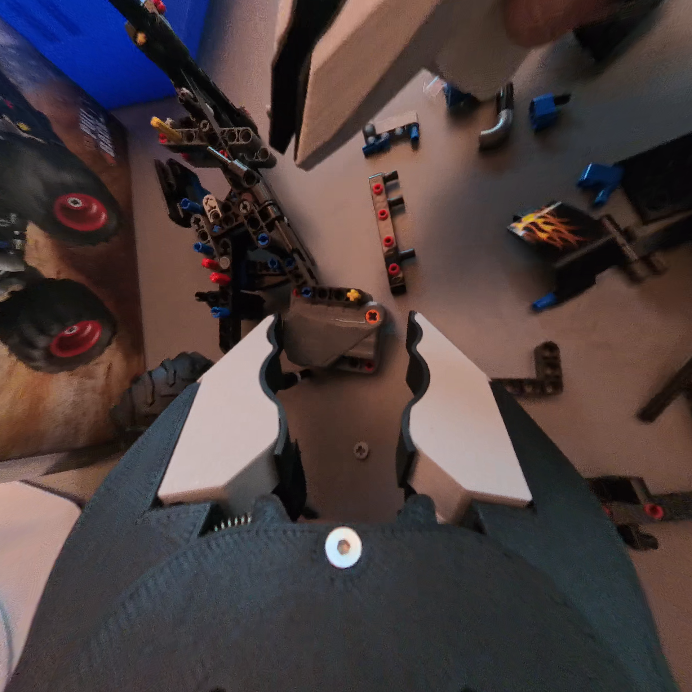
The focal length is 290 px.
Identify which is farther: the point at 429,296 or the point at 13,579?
the point at 13,579

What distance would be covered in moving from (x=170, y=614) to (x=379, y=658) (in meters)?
0.03

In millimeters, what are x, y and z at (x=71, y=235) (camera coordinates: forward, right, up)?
(175, -166, 67)

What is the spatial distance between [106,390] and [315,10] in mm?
198

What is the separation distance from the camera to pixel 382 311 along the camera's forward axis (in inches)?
5.13

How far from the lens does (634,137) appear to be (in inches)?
5.32

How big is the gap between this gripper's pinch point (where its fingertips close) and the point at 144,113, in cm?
26.0

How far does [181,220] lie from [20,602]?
0.895ft

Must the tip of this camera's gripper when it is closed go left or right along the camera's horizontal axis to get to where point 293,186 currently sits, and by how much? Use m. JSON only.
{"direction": "left", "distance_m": 0.034}

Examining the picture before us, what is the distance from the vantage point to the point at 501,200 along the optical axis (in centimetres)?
14.8

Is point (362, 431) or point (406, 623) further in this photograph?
point (362, 431)

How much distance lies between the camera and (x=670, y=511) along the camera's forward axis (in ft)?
0.34

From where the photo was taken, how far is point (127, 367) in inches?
7.33

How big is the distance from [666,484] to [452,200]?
15.4cm

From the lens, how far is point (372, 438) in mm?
148

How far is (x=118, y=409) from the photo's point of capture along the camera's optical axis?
0.13 metres

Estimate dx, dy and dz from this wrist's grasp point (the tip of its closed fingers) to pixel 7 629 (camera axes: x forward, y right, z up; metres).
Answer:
(0.038, -0.221, -0.201)

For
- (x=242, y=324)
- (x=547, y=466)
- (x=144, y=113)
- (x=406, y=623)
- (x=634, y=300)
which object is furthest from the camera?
(x=144, y=113)

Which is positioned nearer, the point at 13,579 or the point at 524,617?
the point at 524,617

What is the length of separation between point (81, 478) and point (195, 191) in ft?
0.68

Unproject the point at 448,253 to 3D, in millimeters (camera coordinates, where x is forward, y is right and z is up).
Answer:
(152, 54, 49)

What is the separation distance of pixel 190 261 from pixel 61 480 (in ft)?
0.59

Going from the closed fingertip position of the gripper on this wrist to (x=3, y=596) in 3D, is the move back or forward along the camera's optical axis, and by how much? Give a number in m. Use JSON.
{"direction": "forward", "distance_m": 0.046}

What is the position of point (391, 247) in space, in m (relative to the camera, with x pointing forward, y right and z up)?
(0.153, 0.024, 0.052)

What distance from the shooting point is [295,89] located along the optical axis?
84 mm

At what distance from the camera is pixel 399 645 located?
39 mm

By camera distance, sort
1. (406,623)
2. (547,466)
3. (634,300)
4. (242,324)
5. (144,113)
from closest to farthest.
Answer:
1. (406,623)
2. (547,466)
3. (634,300)
4. (242,324)
5. (144,113)
